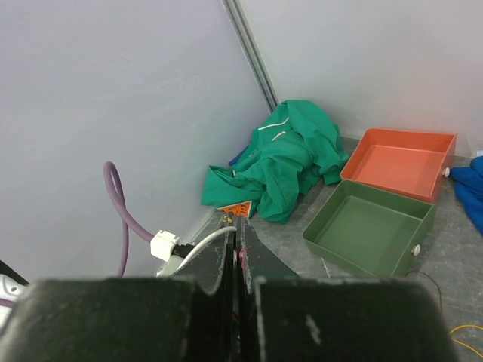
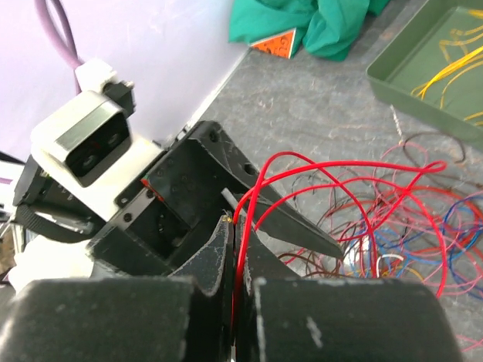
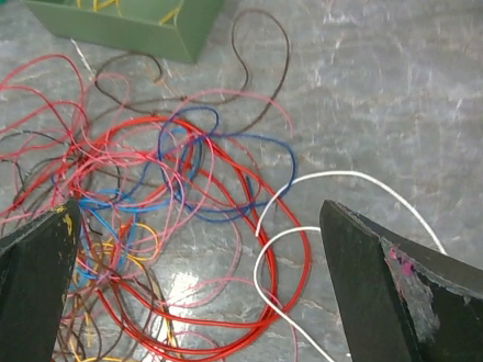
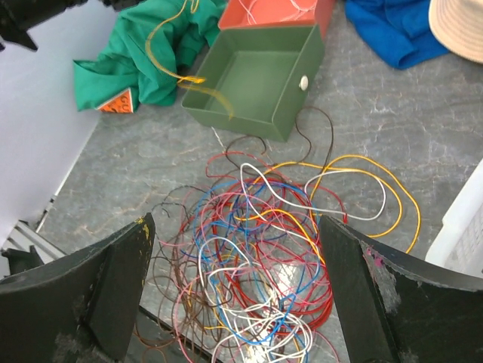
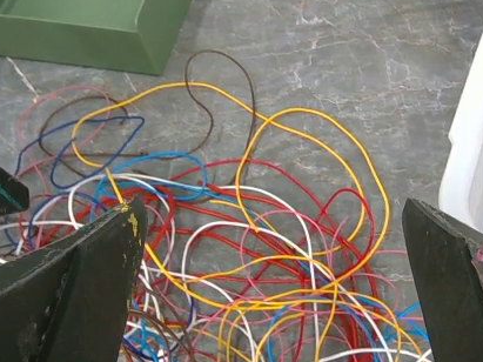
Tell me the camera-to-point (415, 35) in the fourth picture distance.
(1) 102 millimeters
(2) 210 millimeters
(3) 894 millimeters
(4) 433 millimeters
(4) 433 millimeters
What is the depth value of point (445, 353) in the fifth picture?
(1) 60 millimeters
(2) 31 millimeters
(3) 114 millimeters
(3) 114 millimeters
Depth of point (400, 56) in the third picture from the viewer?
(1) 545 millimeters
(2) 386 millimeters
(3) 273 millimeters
(2) 386 millimeters
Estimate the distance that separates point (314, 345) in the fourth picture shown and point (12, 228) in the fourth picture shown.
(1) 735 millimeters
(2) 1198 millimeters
(1) 735 millimeters
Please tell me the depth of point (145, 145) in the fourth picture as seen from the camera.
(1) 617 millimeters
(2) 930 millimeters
(1) 617 millimeters
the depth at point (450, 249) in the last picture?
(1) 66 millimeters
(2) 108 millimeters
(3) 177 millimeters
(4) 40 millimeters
(2) 108 millimeters
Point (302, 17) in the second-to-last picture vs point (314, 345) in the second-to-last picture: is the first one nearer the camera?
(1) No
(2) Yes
(1) No
